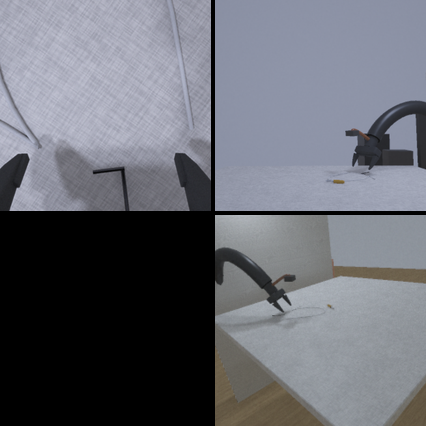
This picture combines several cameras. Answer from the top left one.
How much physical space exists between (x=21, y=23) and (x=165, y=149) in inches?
5.36

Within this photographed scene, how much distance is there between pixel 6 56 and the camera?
0.537 ft

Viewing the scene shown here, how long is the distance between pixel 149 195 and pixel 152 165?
0.076 ft

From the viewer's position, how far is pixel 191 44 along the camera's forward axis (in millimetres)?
160

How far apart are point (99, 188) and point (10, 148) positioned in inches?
2.81

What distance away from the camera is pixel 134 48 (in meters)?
0.161

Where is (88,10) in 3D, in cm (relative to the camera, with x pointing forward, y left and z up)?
(16.0, 1.2, 6.6)

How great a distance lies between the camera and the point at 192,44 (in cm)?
16.0

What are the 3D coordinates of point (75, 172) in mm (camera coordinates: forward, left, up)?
(170, 22, -50)

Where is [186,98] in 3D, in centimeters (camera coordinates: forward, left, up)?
(16.1, -5.8, 0.5)

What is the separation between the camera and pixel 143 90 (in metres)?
0.164

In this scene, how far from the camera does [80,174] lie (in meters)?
0.170

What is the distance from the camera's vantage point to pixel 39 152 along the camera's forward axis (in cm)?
16.9

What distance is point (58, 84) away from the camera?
0.165 m

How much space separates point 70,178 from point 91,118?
0.048 m

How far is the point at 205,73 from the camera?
16.2 cm

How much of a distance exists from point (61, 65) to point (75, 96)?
2.4 cm

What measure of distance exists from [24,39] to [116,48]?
0.065 metres
